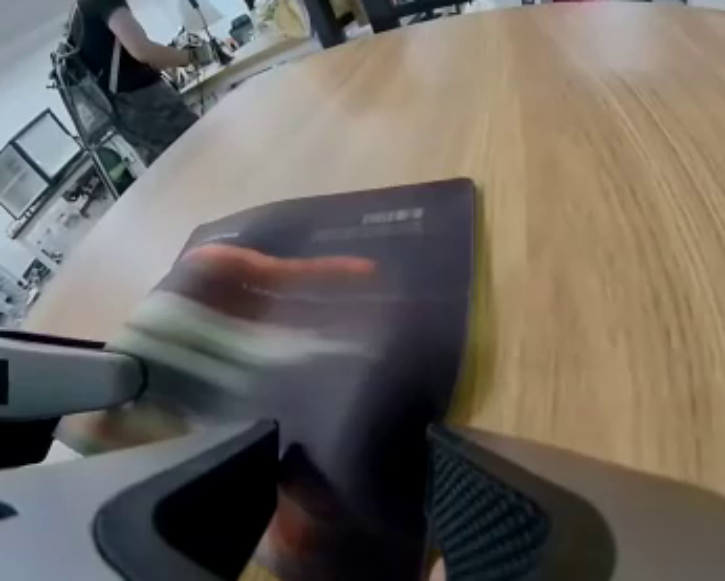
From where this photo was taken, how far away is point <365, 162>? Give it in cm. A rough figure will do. ~23 cm
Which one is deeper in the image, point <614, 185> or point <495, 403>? point <614, 185>
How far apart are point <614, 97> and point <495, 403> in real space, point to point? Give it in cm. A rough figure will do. ~25 cm
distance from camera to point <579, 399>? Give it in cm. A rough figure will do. ~10 cm
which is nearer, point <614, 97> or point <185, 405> point <185, 405>
